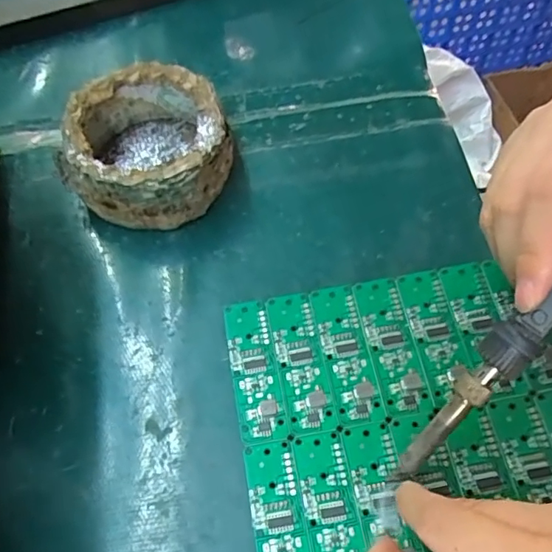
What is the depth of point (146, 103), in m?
0.27
